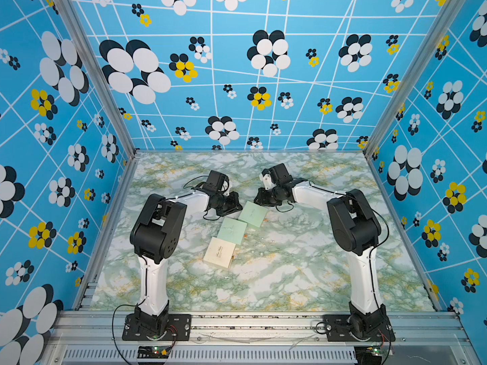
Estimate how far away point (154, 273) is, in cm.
57.4
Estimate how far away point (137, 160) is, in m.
1.211
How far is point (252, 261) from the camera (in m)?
0.884
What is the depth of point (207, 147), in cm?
124.3
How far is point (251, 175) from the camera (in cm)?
114.2
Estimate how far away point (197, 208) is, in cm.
70.4
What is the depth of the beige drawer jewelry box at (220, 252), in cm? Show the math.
Endpoints: (207, 248), (232, 257)
Real span ≈ 9.4 cm
Span in pixels = √((232 − 207)² + (257 − 248)²) = 27 px
Focal length ≈ 250 px
Distance from the camera = focal length × real span ÷ span in pixels = 250 × 9.4 ÷ 27 = 87.0 cm
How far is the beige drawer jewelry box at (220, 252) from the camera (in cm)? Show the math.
Endpoints: (215, 265), (224, 240)
Real span ≈ 8.9 cm
Span in pixels = √((224 − 215)² + (265 − 240)²) = 27 px
Distance from the camera = focal length × real span ÷ span in pixels = 250 × 8.9 ÷ 27 = 82.4 cm
